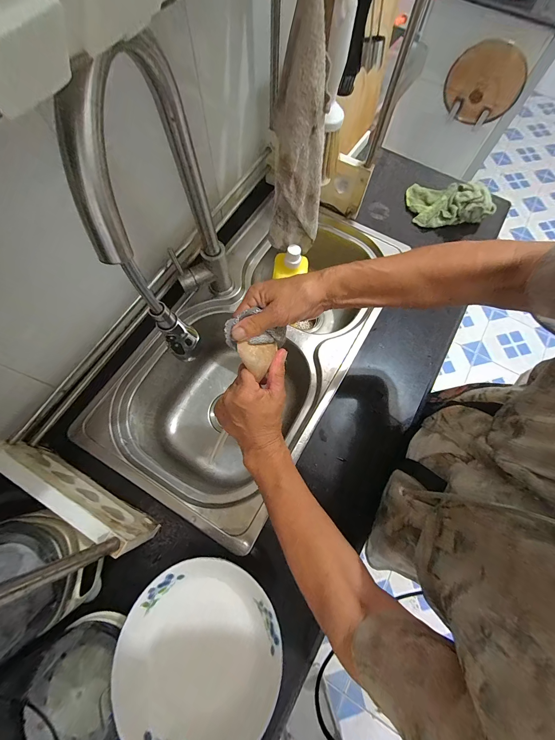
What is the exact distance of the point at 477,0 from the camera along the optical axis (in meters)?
1.162

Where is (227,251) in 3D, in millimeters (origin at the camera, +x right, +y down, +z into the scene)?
(-111, -264, 642)

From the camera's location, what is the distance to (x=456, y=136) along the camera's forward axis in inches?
60.22

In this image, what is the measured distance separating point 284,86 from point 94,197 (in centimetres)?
32.4

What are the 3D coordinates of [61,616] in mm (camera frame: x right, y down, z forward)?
(-272, 310, 362)

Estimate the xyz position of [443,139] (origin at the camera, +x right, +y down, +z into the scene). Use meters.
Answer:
(0.895, -1.241, 1.550)

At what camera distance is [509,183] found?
192.5cm

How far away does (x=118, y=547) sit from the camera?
1.141 feet

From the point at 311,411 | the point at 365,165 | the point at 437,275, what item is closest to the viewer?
the point at 437,275

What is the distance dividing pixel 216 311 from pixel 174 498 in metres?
0.374

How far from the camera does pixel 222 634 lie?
35.3cm

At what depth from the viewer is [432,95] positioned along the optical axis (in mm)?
1412

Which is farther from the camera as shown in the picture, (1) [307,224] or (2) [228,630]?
(1) [307,224]

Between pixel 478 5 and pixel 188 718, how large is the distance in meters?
2.224

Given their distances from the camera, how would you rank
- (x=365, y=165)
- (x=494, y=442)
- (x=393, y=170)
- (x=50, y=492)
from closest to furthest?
(x=494, y=442), (x=50, y=492), (x=365, y=165), (x=393, y=170)

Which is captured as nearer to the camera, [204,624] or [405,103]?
[204,624]

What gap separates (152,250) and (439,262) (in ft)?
1.928

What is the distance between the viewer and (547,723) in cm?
13.7

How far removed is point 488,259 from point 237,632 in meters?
0.525

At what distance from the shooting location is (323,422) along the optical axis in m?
0.525

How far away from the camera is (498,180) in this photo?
75.82 inches

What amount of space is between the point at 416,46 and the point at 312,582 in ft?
6.850

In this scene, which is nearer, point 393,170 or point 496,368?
point 393,170
